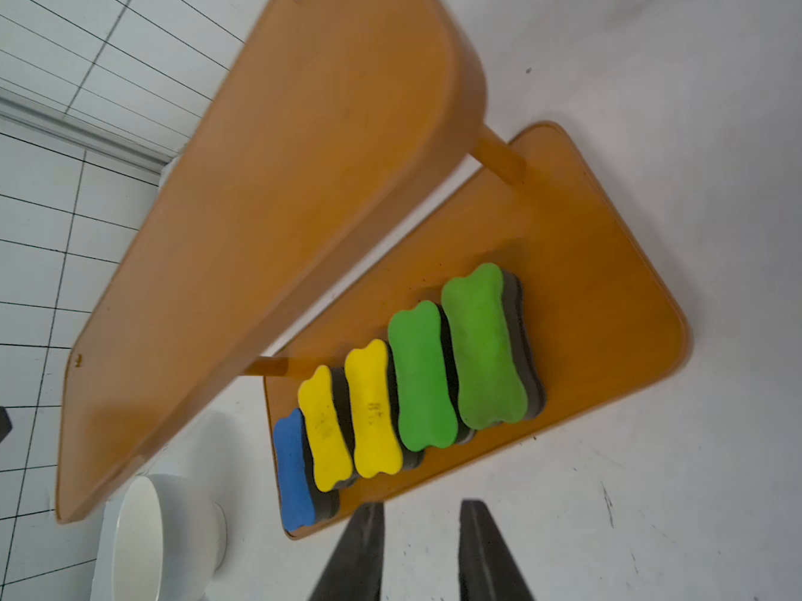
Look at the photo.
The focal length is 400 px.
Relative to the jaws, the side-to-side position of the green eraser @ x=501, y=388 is 1.4 in to the right.
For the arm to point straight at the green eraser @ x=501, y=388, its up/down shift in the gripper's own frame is 1.1 in down.
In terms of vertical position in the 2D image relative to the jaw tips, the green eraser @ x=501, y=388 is further up.
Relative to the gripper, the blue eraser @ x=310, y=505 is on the left.
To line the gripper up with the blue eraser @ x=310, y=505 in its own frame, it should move 2.9 in to the left and 5.5 in down.
